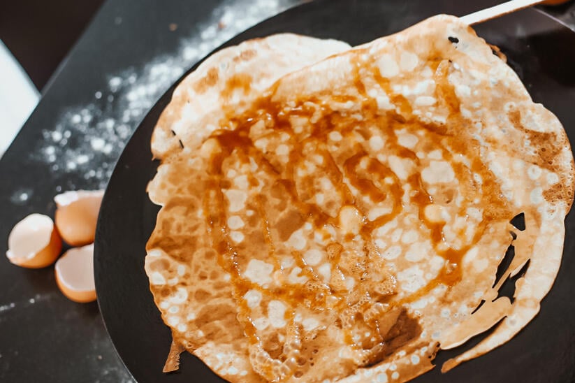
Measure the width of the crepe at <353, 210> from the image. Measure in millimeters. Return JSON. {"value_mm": 279}
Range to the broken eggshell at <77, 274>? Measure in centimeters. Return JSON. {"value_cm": 72.0}
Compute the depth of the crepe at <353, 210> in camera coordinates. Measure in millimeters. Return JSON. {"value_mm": 627}
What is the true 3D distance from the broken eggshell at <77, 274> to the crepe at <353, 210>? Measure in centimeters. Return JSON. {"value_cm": 23.3}
